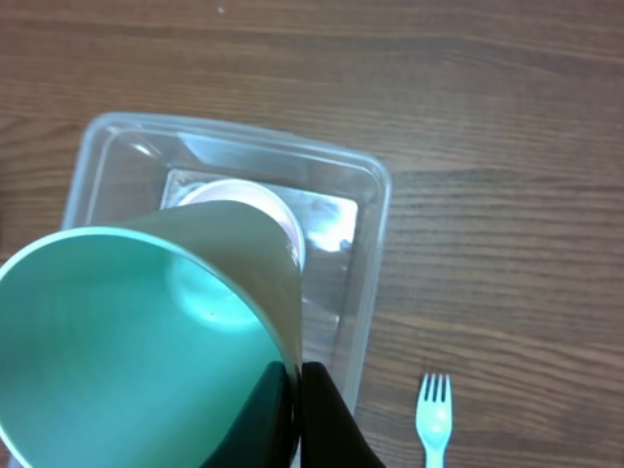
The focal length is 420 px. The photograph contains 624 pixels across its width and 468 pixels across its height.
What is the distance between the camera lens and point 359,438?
6.2 centimetres

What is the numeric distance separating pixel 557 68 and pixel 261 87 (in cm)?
22.7

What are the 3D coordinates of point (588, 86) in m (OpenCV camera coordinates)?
(0.207, -0.111, 0.324)

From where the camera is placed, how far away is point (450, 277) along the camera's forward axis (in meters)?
0.32

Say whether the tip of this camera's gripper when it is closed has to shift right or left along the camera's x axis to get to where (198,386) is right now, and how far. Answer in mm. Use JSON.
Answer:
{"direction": "left", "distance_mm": 34}

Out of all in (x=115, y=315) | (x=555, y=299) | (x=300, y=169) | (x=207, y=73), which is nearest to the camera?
(x=115, y=315)

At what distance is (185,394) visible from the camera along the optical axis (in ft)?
0.45

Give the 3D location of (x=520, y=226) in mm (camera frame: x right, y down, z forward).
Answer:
(155, -5, 321)

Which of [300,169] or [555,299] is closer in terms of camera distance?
[300,169]

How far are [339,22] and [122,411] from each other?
322mm

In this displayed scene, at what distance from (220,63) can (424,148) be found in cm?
18.0

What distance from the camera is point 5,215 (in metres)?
0.35

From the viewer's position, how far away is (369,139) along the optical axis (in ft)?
1.09

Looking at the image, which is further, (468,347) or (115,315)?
(468,347)

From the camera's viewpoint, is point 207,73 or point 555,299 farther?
point 207,73

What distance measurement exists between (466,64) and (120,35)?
0.29m

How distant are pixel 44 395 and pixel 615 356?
1.166ft

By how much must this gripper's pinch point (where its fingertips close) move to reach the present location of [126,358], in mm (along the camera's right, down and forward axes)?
(-54, 5, 38)

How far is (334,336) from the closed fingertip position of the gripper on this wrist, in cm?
23.5

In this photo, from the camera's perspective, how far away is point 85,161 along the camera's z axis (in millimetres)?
244

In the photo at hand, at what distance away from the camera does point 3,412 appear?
0.306 ft

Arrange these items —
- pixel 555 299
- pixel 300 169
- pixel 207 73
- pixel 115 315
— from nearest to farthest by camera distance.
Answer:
pixel 115 315 < pixel 300 169 < pixel 555 299 < pixel 207 73

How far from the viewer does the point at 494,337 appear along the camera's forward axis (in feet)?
1.04

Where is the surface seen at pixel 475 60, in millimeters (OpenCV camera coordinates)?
(126, -134, 331)

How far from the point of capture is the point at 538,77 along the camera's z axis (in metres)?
0.33

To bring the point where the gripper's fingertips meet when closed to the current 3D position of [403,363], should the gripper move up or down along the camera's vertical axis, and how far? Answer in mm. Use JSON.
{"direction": "down", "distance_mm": 62}

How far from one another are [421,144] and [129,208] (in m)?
0.22
